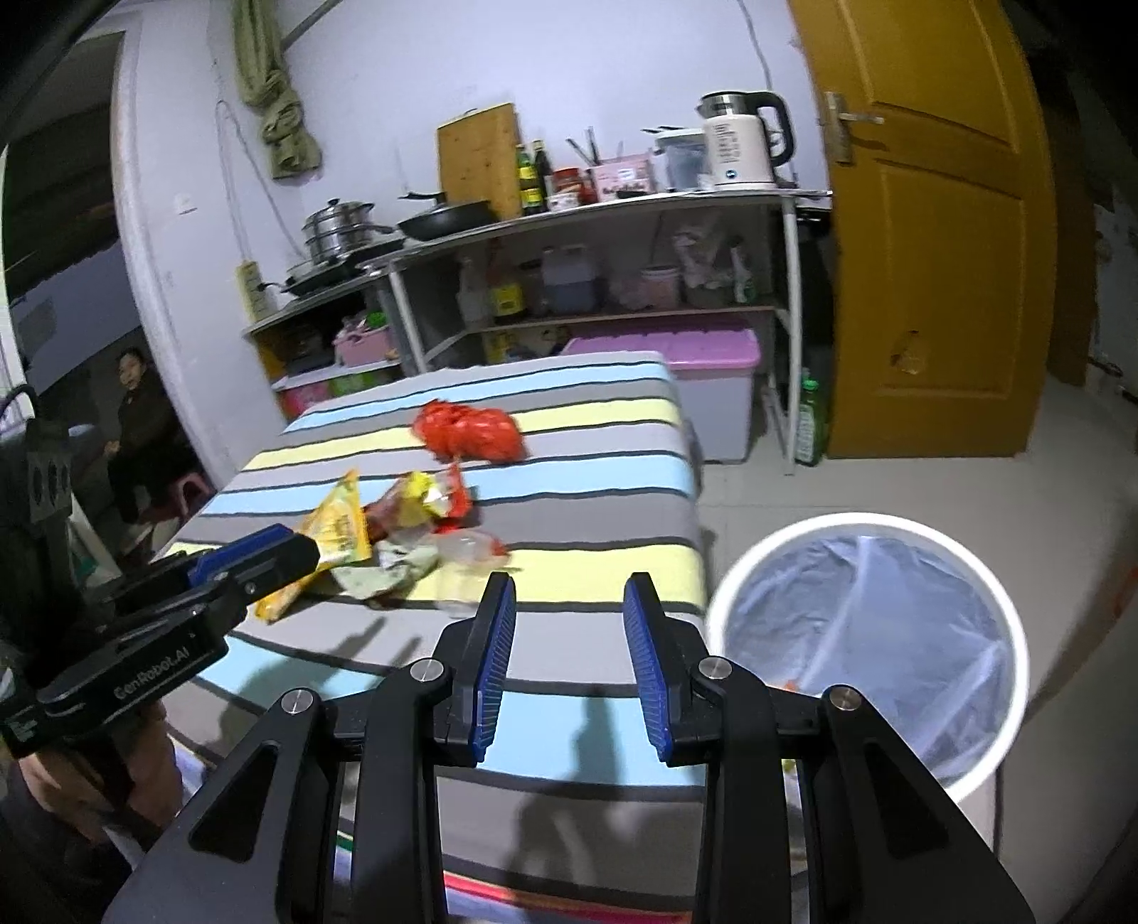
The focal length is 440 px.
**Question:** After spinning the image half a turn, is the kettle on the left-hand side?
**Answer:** yes

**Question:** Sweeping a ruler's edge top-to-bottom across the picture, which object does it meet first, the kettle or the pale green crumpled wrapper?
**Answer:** the kettle

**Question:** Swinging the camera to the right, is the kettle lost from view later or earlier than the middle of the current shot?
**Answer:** later

